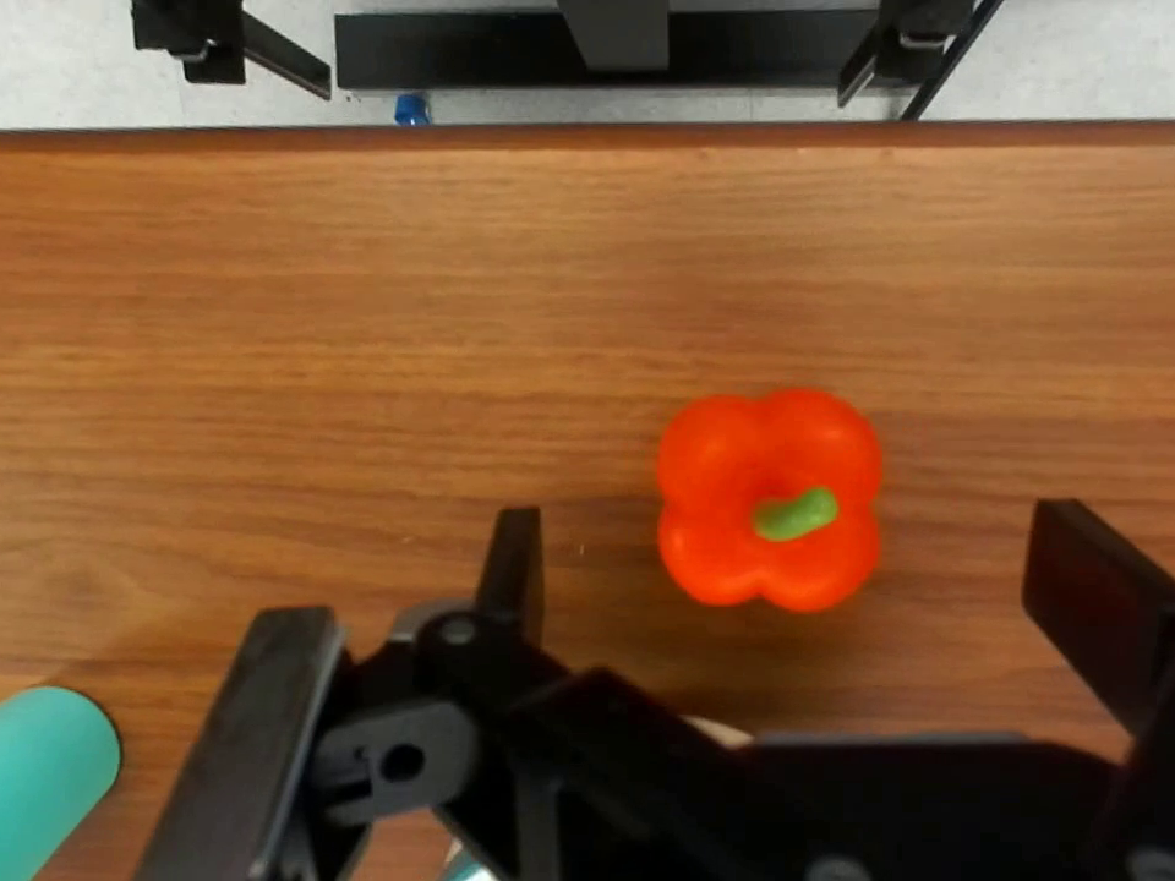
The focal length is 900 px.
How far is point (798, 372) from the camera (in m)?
0.230
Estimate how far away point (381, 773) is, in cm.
11.3
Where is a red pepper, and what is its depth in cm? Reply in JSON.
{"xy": [771, 460], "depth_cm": 17.8}
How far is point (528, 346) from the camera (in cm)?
23.3
